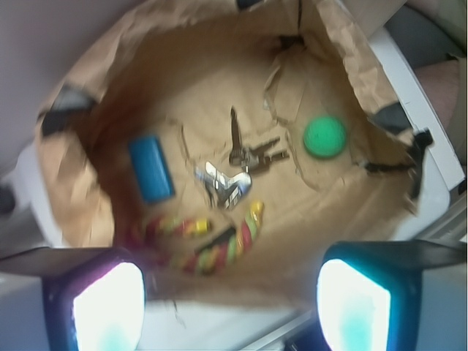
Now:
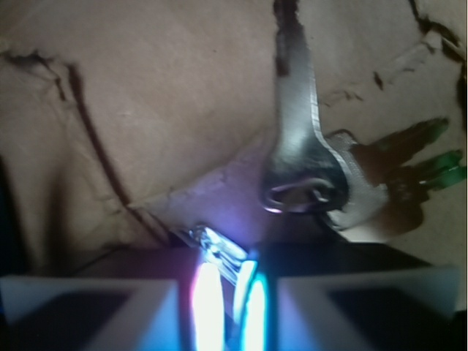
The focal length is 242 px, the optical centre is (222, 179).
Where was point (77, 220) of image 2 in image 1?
[177, 160]
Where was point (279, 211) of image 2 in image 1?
[228, 164]
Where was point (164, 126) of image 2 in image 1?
[201, 140]
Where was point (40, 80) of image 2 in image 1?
[174, 127]
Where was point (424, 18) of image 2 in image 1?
[275, 115]
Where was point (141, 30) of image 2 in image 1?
[198, 118]
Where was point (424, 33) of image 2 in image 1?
[274, 119]
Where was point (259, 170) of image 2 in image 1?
[223, 153]
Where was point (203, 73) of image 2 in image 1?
[212, 129]
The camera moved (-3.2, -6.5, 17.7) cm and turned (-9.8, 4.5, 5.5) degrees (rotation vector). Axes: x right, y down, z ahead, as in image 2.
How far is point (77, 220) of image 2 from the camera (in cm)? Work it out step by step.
Same point in image 1: (177, 160)
Lens distortion: small
With the camera's turn undone = (177, 160) rotated by (9.8, -4.5, -5.5) degrees = (152, 122)
Shift in y = 122 - 220 = -98 px
Pixels from centre = 122 - 179 = -57 px
Depth = (focal length * move down - pixels from centre * move ahead) / shift = (242 * (-6.5) - (-57) * 17.7) / (-98) = (-1573 - (-1008.9)) / (-98) = -564.1 / (-98) = 5.8 cm
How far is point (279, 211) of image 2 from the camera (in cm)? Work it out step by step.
Same point in image 1: (228, 164)
Lens distortion: small
With the camera's turn undone = (228, 164) rotated by (9.8, -4.5, -5.5) degrees = (205, 122)
Shift in y = 122 - 211 = -89 px
Pixels from centre = 122 - 179 = -57 px
Depth = (focal length * move down - pixels from centre * move ahead) / shift = (242 * (-6.5) - (-57) * 17.7) / (-89) = (-1573 - (-1008.9)) / (-89) = -564.1 / (-89) = 6.3 cm
